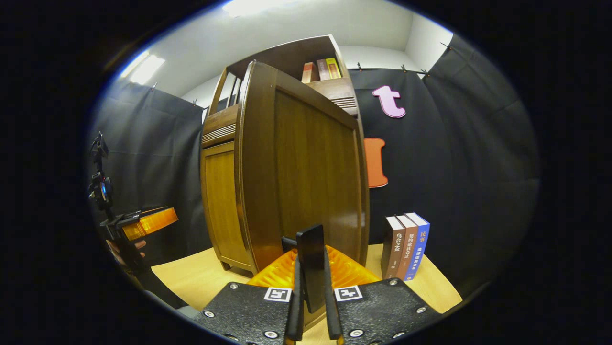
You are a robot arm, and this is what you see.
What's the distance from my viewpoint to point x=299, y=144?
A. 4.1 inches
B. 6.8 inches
B.
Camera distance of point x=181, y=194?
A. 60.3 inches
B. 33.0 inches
B.
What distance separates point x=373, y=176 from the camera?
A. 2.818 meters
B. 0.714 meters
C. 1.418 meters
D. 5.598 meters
B.
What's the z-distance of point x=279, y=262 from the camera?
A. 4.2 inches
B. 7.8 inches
A.
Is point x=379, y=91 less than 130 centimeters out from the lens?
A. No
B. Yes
B.
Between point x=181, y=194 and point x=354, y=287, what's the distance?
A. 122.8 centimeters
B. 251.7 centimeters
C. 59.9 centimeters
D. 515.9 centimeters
A.
